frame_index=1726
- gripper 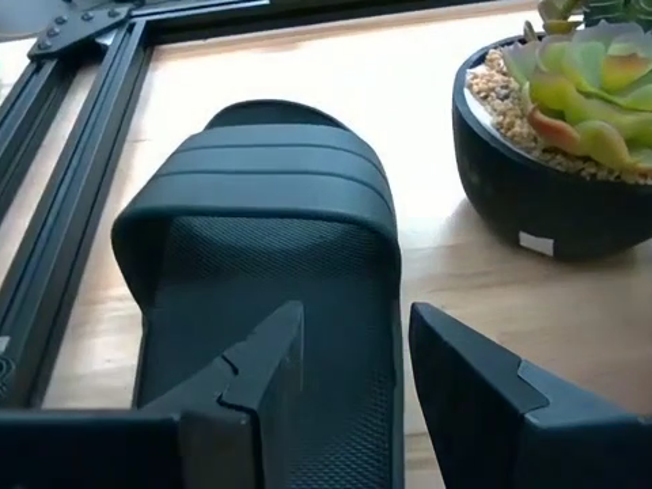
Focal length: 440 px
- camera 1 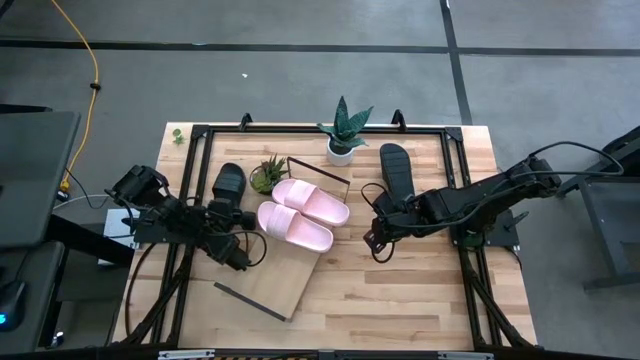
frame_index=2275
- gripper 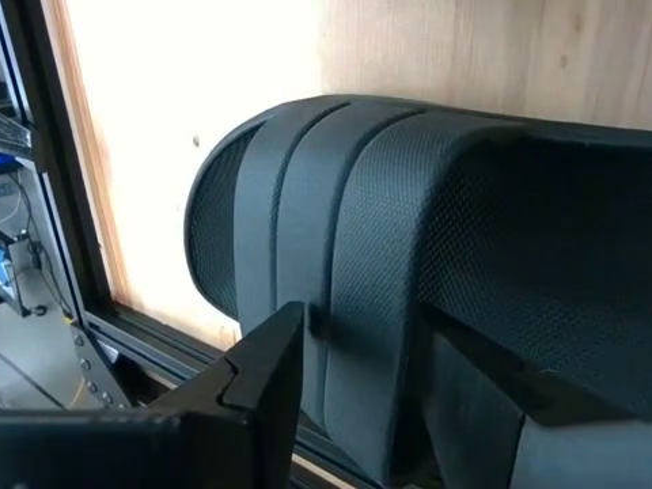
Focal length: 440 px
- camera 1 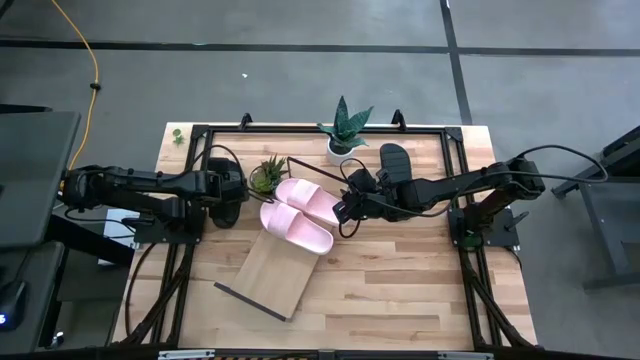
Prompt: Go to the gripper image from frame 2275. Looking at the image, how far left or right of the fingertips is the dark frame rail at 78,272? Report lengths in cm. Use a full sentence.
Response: The arm's lateral step to align the jaws with the dark frame rail at 78,272 is 17.6cm to the left.

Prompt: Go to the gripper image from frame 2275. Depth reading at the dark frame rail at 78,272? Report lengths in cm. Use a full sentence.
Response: The dark frame rail at 78,272 sits 29.3cm from the camera.

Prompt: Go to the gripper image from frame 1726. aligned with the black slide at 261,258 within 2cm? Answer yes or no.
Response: No

